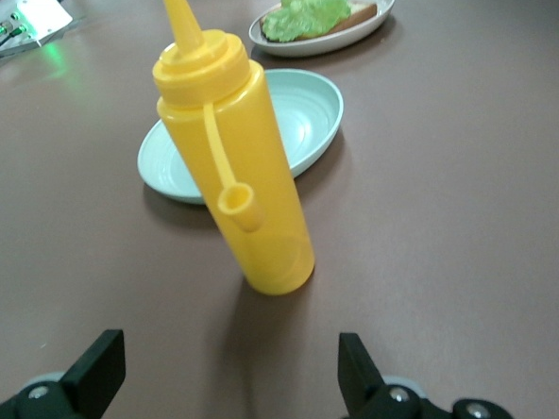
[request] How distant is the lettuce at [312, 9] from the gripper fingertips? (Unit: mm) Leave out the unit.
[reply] 440
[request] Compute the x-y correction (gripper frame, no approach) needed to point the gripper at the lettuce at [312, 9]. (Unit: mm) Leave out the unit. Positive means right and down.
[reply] (81, -276)
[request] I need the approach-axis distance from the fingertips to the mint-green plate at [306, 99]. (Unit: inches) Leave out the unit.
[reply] 9
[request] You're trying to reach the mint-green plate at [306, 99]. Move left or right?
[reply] right
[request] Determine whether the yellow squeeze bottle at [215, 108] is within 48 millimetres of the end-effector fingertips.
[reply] No
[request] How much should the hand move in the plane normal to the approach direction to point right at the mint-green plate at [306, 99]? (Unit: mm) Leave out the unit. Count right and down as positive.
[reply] (61, -144)
